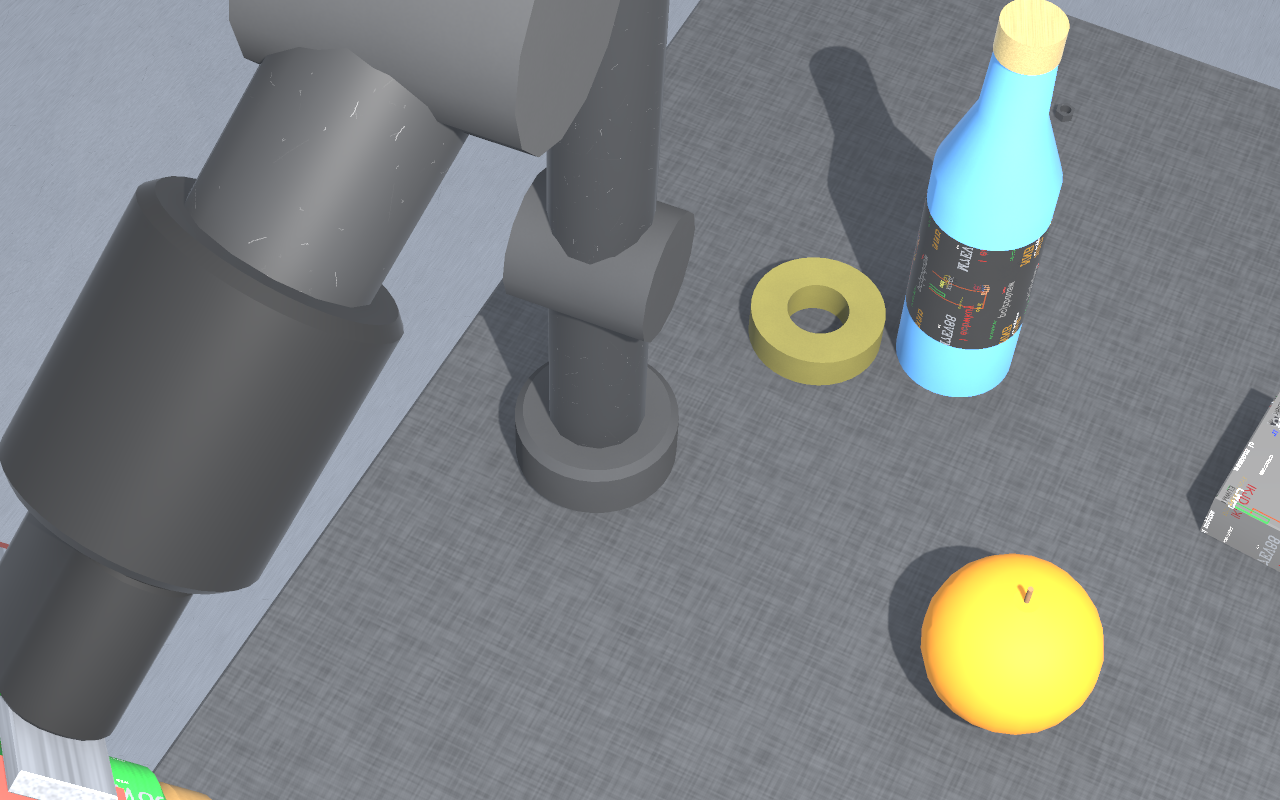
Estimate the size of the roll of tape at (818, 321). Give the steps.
Real size: about 6.8 cm
Edge pixels: (750, 308), (882, 333)
Apparent size = sqrt((882 - 750)^2 + (333 - 308)^2) = 134 px
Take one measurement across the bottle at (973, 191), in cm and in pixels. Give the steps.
Real size: about 5.8 cm
Edge pixels: (930, 180), (1052, 214)
Apparent size = sqrt((1052 - 930)^2 + (214 - 180)^2) = 127 px
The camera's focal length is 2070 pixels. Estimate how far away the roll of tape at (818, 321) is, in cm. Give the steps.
Depth = focal length * real size / apparent size = 2070 * 6.8 / 134 = 105.0 cm
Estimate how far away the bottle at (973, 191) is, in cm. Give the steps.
Depth = focal length * real size / apparent size = 2070 * 5.8 / 127 = 94.5 cm
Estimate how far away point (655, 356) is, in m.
1.067
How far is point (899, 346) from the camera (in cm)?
106.4
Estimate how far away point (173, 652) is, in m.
1.908
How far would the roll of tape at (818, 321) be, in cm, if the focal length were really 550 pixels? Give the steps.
Depth = focal length * real size / apparent size = 550 * 6.8 / 134 = 27.9 cm
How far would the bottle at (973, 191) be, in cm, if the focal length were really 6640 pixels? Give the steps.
Depth = focal length * real size / apparent size = 6640 * 5.8 / 127 = 303.2 cm
